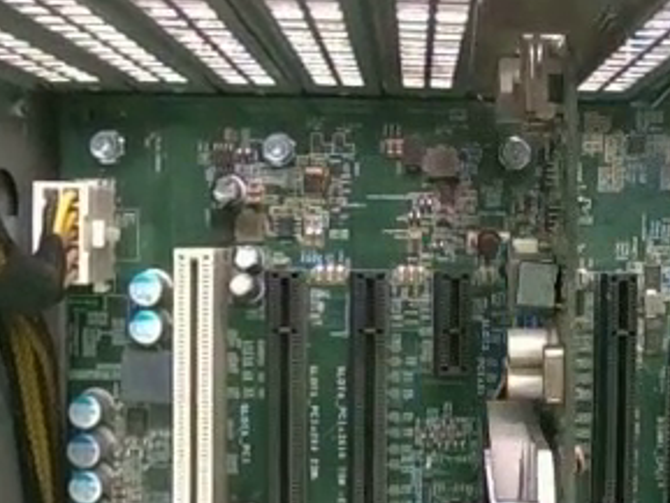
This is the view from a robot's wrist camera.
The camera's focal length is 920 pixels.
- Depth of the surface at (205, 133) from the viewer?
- The depth is 9.2 inches.
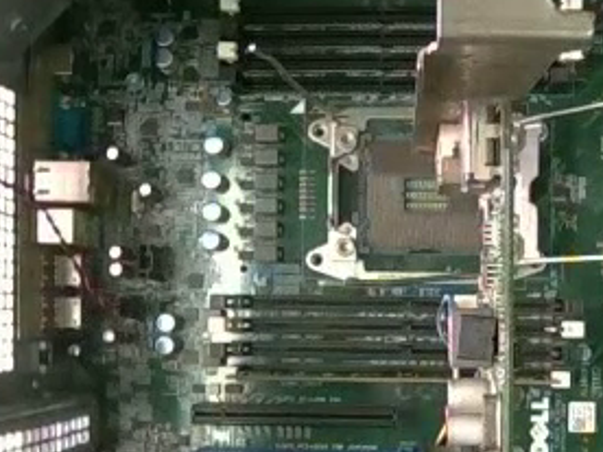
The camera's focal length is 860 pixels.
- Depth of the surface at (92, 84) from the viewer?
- The depth is 16.0 inches.
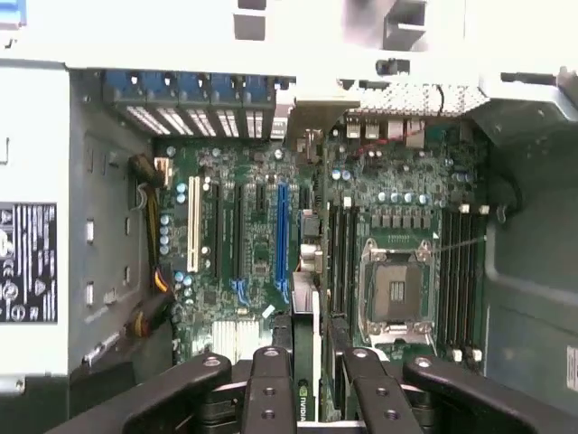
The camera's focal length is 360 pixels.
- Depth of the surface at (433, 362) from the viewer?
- The depth is 4.0 inches.
